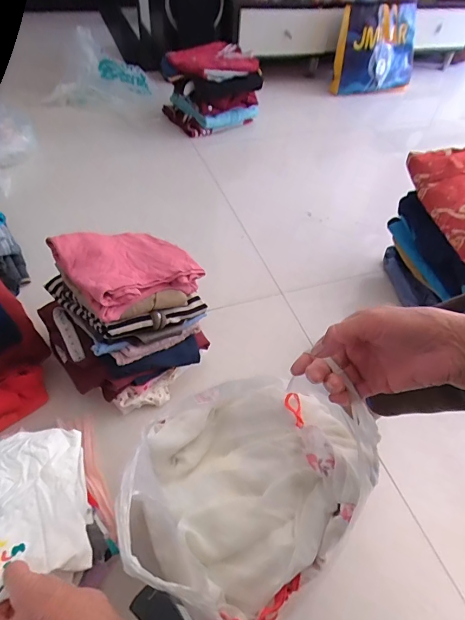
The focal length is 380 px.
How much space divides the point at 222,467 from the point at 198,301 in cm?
32.1

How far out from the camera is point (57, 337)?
0.712m

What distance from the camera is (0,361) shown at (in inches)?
25.31

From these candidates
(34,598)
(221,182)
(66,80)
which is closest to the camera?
(34,598)

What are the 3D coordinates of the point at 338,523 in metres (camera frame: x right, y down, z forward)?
(0.115, 0.231, 0.412)

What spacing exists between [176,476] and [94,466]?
0.832 ft

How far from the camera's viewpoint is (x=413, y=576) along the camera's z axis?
23.02 inches

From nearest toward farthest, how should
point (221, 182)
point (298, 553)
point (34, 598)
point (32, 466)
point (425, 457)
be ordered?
1. point (34, 598)
2. point (298, 553)
3. point (32, 466)
4. point (425, 457)
5. point (221, 182)

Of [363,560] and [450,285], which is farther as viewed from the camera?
[450,285]

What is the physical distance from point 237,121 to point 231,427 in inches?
56.32

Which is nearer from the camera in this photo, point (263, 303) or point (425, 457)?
point (425, 457)

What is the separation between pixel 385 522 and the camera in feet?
2.082

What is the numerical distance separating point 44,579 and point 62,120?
1815mm

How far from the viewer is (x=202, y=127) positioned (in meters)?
1.536

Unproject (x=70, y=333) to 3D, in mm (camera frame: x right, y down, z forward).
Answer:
(-297, 42, 701)

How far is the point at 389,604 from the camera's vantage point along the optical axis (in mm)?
563

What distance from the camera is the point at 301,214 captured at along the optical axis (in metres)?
1.207

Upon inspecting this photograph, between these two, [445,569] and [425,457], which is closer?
[445,569]

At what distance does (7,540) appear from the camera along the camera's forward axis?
419mm

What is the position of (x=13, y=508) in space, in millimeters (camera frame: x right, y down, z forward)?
(-259, 235, 451)

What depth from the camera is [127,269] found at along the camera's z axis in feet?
2.077

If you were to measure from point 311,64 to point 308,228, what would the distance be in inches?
68.34

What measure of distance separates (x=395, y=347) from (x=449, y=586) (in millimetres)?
508
